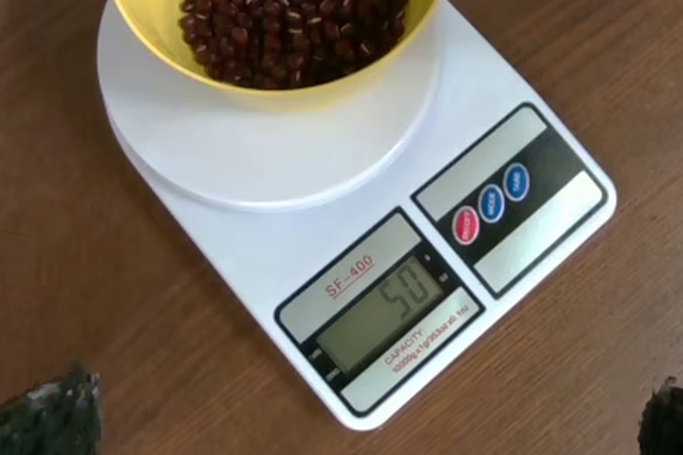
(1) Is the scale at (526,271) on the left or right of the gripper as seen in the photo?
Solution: right
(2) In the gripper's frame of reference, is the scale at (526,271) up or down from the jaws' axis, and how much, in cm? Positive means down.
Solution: 6.0
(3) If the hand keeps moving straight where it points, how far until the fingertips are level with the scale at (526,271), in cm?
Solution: 13.7
